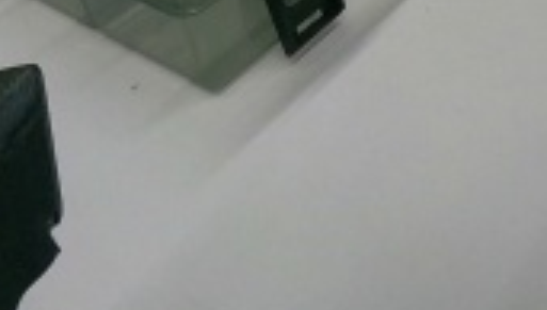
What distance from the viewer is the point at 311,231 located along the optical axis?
174 millimetres

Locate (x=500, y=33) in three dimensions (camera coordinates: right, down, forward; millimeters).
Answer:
(71, -38, 212)

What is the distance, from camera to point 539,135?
0.592ft

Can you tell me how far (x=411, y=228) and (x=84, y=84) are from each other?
124 mm

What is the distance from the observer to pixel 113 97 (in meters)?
0.226

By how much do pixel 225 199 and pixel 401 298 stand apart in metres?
0.056

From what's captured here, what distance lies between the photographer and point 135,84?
22.8 cm

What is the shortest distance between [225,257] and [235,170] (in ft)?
0.093

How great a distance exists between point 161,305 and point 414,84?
9.5 cm

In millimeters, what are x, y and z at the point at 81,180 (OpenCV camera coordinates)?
(-55, 7, 203)

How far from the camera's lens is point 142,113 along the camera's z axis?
0.219 m

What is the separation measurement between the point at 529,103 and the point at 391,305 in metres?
0.074

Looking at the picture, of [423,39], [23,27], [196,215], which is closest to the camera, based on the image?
[196,215]

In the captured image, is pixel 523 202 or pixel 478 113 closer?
pixel 523 202

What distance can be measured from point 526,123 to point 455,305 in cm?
6.0

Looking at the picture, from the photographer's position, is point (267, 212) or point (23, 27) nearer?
point (267, 212)

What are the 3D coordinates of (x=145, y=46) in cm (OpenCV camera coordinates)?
(-4.2, -3.6, 23.2)

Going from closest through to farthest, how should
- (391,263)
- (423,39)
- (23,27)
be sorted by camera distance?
(391,263), (423,39), (23,27)

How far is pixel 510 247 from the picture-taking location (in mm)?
159

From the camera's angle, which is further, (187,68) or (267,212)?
(187,68)

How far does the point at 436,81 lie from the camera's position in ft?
0.665

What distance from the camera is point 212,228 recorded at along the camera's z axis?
0.181m

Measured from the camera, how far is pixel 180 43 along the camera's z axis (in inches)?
8.28
